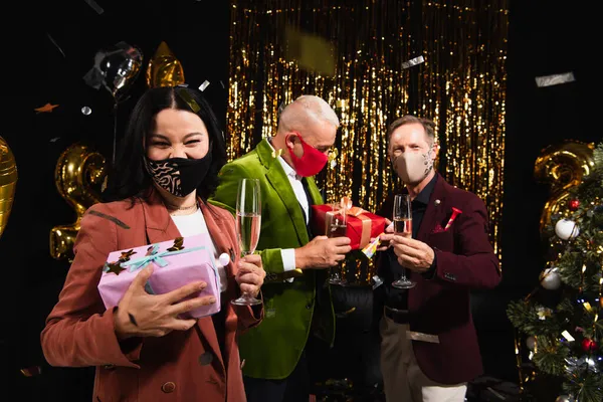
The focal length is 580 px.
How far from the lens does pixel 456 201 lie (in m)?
2.72

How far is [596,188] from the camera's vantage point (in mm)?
2926

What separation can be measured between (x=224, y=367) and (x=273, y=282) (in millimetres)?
929

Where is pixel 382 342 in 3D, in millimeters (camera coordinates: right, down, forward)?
(405, 706, 2908)

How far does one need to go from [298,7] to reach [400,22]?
848 mm

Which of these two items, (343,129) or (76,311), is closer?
(76,311)

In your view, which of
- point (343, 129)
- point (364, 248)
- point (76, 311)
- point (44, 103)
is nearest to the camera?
point (76, 311)

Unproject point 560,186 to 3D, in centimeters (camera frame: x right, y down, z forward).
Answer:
(201, -11, 452)

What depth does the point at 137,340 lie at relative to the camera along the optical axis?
4.25ft

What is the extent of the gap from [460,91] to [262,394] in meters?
3.29

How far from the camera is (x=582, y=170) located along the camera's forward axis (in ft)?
14.1

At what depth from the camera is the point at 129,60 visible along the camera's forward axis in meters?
3.42

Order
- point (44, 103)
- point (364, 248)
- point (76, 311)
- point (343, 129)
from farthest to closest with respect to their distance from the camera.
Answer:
point (343, 129), point (44, 103), point (364, 248), point (76, 311)

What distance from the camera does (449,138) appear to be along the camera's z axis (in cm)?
481

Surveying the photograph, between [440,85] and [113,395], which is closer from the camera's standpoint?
[113,395]

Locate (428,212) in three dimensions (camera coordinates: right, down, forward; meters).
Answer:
(0.60, 0.05, 2.75)

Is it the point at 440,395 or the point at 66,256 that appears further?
the point at 66,256

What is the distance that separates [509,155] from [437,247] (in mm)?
2531

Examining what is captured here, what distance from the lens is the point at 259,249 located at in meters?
2.51

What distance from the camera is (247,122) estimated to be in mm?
4707

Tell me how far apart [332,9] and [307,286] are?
300 centimetres

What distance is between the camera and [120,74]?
340cm

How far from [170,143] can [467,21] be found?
3.92 meters
